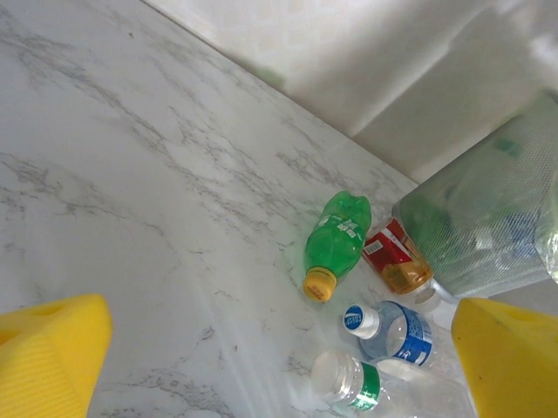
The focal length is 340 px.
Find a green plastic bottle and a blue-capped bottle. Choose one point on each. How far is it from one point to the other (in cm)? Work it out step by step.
Green plastic bottle: pixel (336, 239), depth ~ 36.0 cm
Blue-capped bottle: pixel (390, 330), depth ~ 34.0 cm
Gap across the image ~ 10.3 cm
Depth gap = 36.0 - 34.0 = 2.0 cm
Straight-line distance = sqrt(gap across the image**2 + depth gap**2) = sqrt(10.3**2 + 2.0**2) = 10.5 cm
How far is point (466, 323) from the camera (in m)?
0.090
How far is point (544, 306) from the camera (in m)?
0.670
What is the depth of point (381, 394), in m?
0.292
